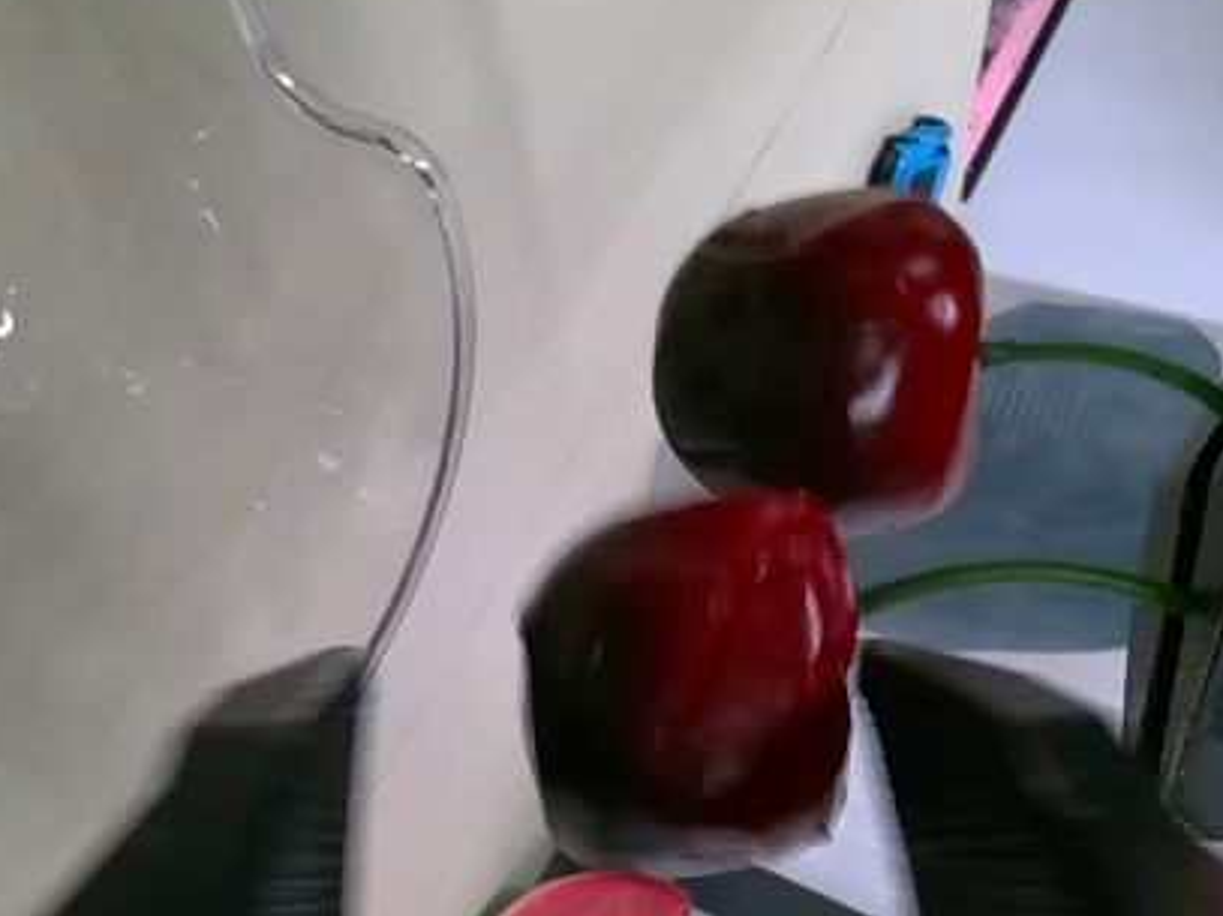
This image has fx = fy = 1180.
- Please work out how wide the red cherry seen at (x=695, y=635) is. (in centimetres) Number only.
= 2.3
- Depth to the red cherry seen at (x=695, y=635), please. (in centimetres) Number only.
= 8.1
